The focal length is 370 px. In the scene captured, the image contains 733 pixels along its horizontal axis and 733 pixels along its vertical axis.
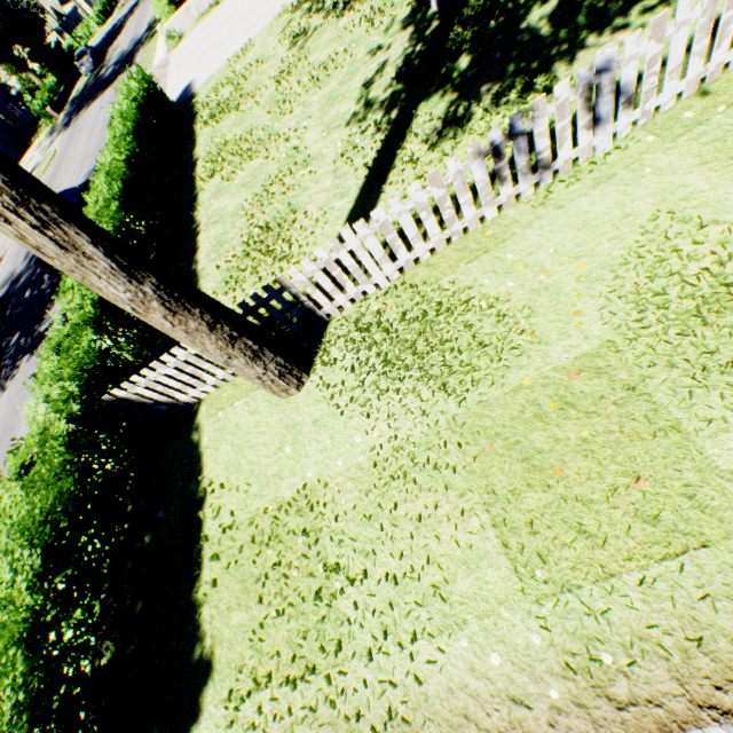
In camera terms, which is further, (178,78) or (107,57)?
(107,57)

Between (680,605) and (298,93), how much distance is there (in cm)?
1351

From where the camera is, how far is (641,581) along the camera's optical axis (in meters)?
3.08

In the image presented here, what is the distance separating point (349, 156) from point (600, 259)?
587 centimetres

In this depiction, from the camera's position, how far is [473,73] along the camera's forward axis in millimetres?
7180

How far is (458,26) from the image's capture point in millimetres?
8062

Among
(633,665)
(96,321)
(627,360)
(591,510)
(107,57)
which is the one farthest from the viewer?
(107,57)

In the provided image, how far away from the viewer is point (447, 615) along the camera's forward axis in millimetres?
3688

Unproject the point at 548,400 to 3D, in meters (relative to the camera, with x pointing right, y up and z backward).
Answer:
(2.02, -0.38, -4.07)

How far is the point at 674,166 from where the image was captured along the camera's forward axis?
449cm

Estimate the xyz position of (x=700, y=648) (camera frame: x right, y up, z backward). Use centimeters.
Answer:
(257, -217, -282)

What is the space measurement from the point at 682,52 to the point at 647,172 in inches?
49.4

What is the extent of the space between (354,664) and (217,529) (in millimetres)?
2749

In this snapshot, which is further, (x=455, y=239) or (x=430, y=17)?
(x=430, y=17)

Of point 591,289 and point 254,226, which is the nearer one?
point 591,289

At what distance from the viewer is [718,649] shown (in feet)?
9.10

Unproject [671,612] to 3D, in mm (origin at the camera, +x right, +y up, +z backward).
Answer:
(2472, -1990, -2969)

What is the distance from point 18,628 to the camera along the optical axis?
4.21 metres

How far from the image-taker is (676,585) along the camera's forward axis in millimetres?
3018

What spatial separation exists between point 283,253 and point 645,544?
7.32 meters

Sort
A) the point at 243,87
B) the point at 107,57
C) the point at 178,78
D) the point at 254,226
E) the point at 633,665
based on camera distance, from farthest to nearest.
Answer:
the point at 107,57 > the point at 178,78 > the point at 243,87 > the point at 254,226 > the point at 633,665

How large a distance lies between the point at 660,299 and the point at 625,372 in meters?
0.90

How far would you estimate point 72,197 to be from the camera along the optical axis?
1370 cm
